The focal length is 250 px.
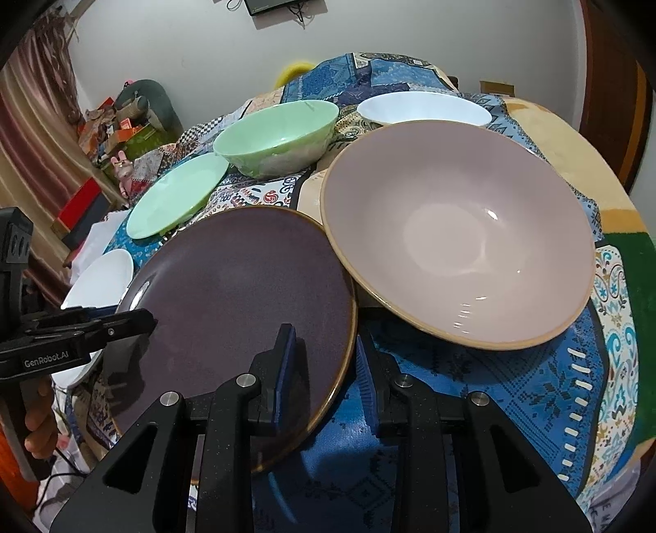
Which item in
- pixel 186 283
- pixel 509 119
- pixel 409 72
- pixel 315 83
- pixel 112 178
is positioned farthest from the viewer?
pixel 112 178

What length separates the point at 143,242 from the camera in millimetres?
276

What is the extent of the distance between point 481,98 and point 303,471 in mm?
404

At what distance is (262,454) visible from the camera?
0.085 m

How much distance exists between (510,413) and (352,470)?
0.248 ft

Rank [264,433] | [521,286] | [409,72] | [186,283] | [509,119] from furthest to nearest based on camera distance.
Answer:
1. [409,72]
2. [509,119]
3. [186,283]
4. [521,286]
5. [264,433]

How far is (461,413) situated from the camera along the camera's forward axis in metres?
0.062

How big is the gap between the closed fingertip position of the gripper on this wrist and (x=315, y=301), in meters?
0.022

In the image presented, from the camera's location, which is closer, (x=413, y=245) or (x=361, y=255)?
(x=361, y=255)

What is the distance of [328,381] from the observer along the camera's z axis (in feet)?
0.333

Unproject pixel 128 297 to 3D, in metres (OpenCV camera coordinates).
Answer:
(-0.169, 0.022, 0.175)

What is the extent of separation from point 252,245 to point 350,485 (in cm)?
15.6

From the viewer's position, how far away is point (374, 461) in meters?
0.081

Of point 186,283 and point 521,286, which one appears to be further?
point 186,283

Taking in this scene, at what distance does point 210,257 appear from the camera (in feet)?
0.597

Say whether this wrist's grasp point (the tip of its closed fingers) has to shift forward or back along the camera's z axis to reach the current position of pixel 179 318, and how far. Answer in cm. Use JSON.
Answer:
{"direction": "forward", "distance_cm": 3.0}

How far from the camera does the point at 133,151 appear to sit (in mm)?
1099

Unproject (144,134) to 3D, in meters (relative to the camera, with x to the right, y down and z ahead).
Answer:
(-1.132, -0.887, 1.153)

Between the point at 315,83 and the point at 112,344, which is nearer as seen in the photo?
the point at 112,344

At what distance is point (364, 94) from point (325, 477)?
21.98 inches

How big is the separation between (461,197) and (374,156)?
0.072 metres

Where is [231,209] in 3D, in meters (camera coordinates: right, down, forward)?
(-0.071, -0.050, 0.189)

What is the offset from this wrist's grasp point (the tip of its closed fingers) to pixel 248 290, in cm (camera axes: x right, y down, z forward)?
(-4.8, -2.5, 2.9)

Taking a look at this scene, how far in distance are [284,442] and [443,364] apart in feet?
0.258

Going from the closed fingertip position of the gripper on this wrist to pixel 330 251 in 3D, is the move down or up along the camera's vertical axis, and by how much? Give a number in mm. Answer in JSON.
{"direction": "up", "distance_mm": 48}

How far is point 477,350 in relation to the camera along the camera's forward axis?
10.1 centimetres

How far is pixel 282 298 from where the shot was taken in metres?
0.145
